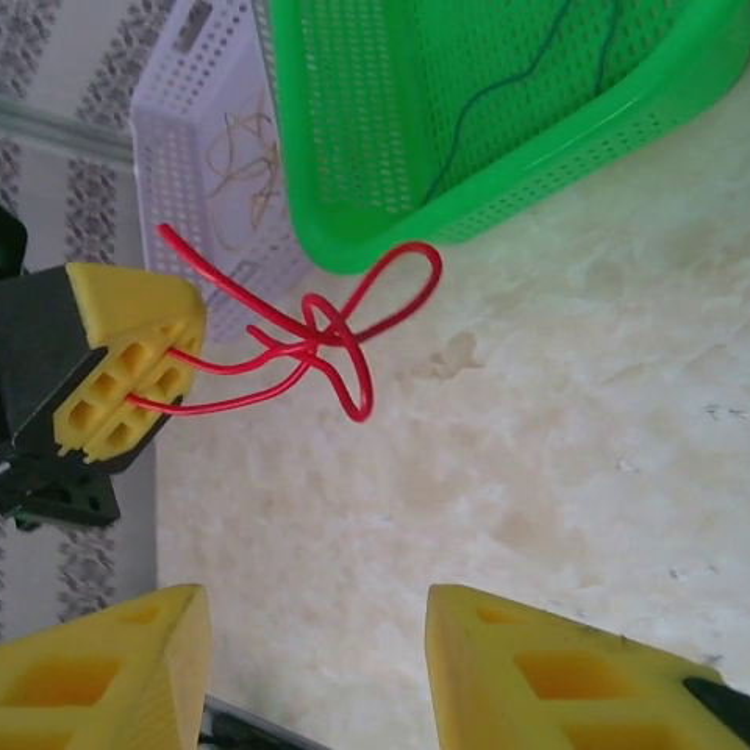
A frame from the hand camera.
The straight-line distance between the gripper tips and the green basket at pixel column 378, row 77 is 0.429 m.
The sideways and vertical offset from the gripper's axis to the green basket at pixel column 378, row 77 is 0.047 m to the right and 0.078 m up.
